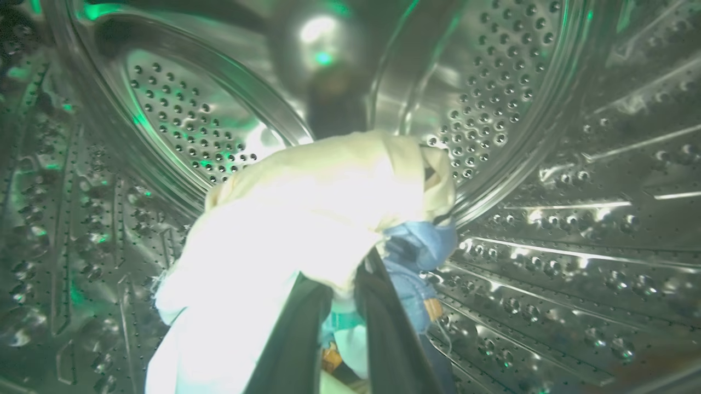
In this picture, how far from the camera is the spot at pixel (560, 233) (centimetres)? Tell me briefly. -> The camera is 24 centimetres from the spot at pixel (560, 233).
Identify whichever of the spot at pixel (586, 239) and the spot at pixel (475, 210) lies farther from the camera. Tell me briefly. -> the spot at pixel (475, 210)
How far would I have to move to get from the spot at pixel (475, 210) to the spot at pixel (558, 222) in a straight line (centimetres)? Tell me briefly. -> Approximately 8 centimetres.
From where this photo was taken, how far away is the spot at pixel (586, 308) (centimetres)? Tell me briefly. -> Its depth is about 21 centimetres.
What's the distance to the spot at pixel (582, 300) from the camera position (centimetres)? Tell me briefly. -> Roughly 21 centimetres from the viewpoint.
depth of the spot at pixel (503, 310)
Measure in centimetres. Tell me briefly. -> Approximately 25 centimetres.
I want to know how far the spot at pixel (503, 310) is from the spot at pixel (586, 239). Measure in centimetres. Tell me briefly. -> Just about 9 centimetres.
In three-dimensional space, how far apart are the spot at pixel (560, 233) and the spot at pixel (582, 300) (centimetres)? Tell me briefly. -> Roughly 6 centimetres.
